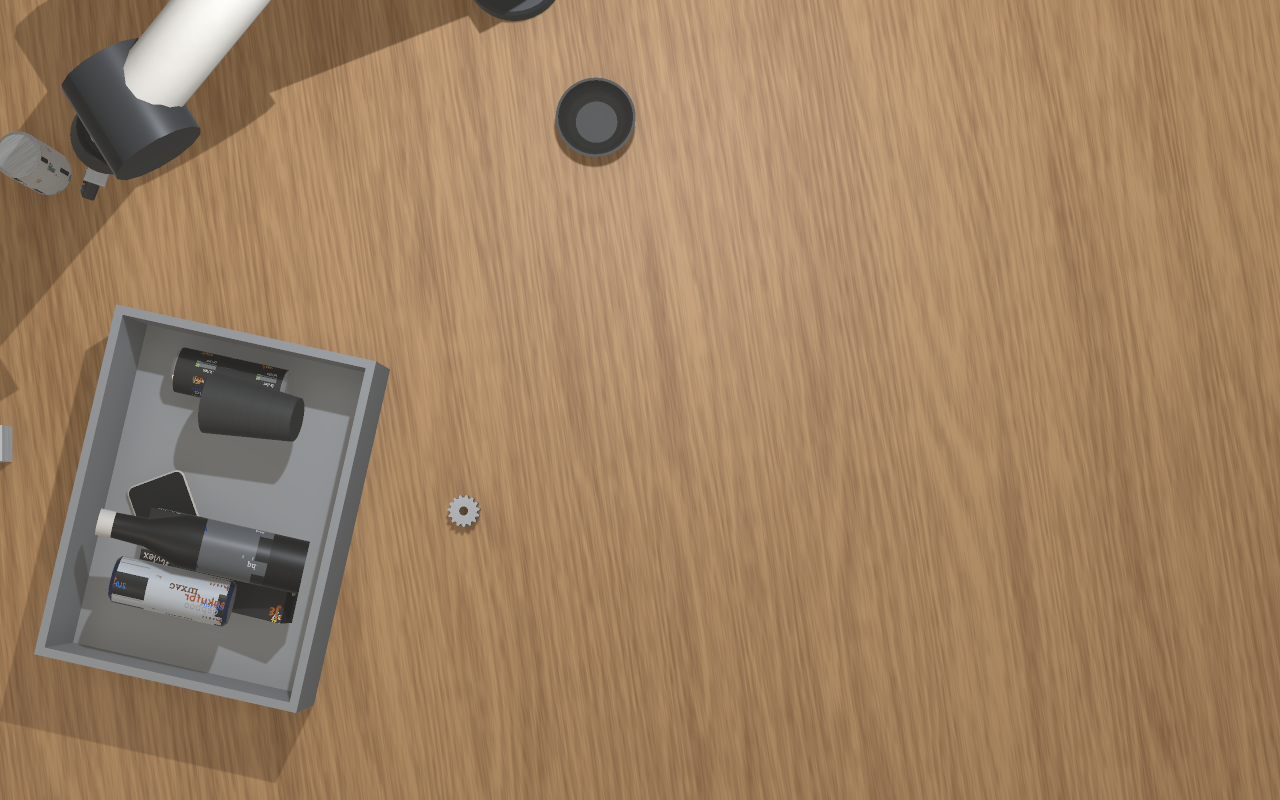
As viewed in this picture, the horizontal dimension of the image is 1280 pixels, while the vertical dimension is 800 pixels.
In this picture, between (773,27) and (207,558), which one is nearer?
(207,558)

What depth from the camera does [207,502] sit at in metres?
2.62

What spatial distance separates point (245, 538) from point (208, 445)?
0.605ft

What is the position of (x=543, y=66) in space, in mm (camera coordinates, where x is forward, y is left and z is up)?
(2644, 114, 393)

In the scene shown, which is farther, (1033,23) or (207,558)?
(1033,23)

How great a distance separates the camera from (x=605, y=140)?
2.63 m

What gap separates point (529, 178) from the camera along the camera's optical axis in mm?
2637

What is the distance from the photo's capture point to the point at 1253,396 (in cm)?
260.5

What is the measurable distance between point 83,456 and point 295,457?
24.7cm

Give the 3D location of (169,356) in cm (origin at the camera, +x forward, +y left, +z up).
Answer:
(262.9, 55.2, 5.1)

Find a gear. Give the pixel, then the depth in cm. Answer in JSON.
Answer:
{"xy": [459, 506], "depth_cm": 259.5}

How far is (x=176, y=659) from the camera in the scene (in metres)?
2.61

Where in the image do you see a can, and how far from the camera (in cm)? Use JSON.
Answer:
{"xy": [172, 591], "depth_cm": 248.8}

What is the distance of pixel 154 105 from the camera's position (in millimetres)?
2052

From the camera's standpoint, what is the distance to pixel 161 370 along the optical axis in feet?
8.62

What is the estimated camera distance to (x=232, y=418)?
2.51m

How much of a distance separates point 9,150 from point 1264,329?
145.0 centimetres

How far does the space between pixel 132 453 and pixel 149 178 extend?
0.33 metres
